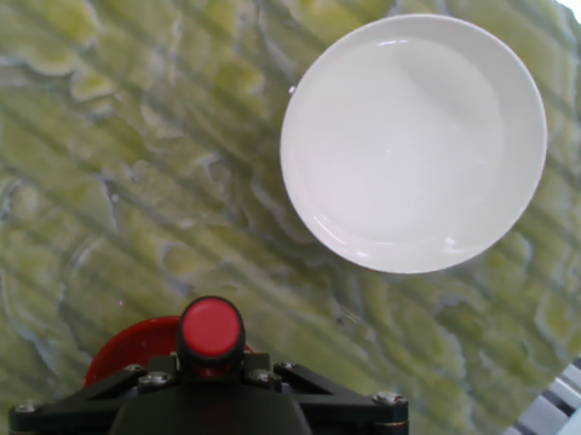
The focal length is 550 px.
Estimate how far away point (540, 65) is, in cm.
44.8
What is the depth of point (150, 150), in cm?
47.3
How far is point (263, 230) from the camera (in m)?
0.482
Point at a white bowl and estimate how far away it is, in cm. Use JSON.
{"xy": [414, 132], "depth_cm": 44.0}
